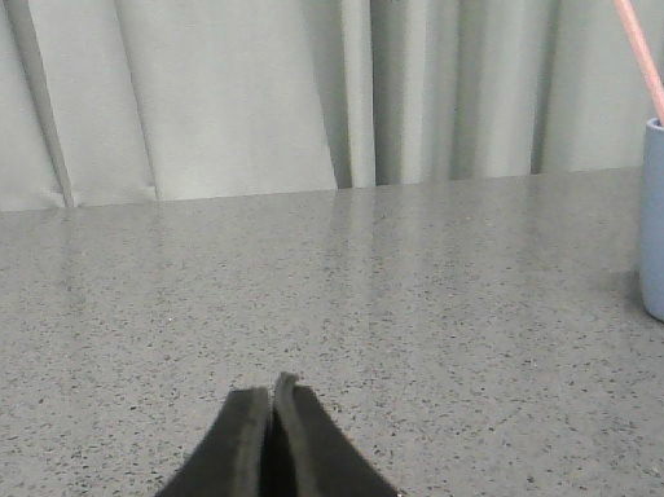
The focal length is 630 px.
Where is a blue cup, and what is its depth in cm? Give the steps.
Pixel: (660, 214)
Edges: (660, 126), (660, 320)
Size in the image = 320 - 126 = 194 px
Physical size ≈ 10.5 cm
Depth = focal length × physical size / size in the image = 630 × 10.5 / 194 = 34.1 cm
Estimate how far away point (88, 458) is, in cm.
26.8
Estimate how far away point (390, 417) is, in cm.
28.2
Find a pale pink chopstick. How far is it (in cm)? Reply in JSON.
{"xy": [658, 97], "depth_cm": 34.3}
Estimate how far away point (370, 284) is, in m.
0.43
